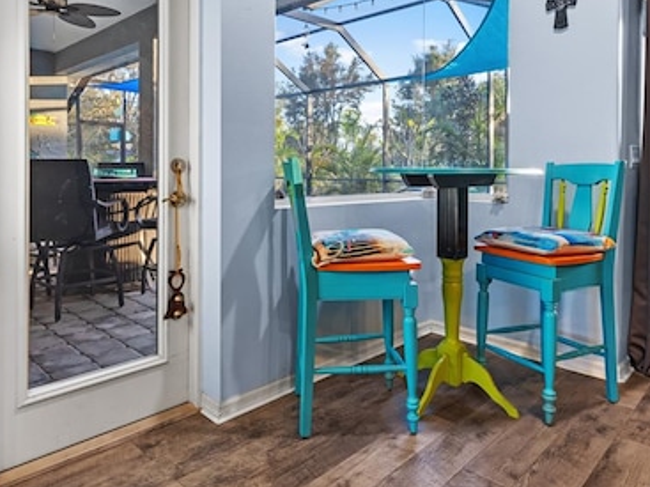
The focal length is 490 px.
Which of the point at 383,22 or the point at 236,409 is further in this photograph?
the point at 383,22

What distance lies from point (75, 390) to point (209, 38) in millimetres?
1416

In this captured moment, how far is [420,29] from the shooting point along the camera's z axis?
10.0ft

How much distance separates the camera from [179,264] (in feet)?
6.74

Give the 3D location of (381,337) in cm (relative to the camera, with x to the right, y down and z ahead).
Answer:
(28, 45, 248)

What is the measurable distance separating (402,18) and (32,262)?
2.45 meters

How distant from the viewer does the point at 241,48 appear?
1946 millimetres

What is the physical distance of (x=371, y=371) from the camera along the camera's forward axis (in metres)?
1.95

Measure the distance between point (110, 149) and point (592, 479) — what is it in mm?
2014

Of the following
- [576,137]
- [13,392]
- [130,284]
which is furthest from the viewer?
[576,137]

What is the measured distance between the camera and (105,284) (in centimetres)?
190

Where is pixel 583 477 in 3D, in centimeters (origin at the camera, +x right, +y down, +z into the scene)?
(84, 75, 167)

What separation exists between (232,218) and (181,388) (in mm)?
750

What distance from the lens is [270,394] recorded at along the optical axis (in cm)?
220

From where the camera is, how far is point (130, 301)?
6.47 ft

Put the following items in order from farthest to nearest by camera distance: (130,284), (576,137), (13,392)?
(576,137), (130,284), (13,392)

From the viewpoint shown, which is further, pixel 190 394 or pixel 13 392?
pixel 190 394

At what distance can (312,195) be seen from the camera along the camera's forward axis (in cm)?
256

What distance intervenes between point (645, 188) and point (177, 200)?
232 centimetres

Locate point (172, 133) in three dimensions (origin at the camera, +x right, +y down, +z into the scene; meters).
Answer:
(-0.63, -0.46, 1.99)

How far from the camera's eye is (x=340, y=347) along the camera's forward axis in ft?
8.50

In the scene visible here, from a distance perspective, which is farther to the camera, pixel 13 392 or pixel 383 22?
pixel 383 22

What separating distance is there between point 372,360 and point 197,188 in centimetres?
132
